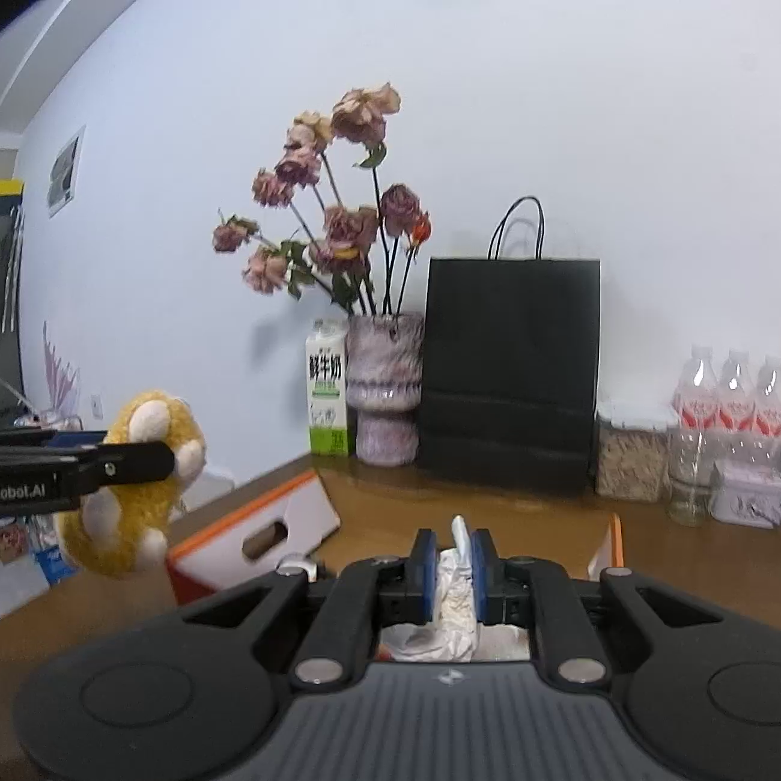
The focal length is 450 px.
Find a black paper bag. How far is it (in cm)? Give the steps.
Location: (512, 366)
Edge pixels: (504, 487), (514, 260)
Apparent span = sqrt((514 - 504)^2 + (487 - 260)^2) = 227 px
Actual span ≈ 32.3 cm
Distance from the camera = focal length * actual span / apparent span = 450 * 32.3 / 227 = 64.0 cm
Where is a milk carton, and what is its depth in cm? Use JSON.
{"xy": [326, 394], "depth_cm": 74.7}
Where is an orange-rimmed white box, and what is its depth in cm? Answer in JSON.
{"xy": [253, 529], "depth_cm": 38.6}
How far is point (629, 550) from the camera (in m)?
0.469
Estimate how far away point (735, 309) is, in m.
0.570
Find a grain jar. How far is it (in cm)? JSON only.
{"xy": [632, 451], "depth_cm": 57.8}
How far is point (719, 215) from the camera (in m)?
0.540
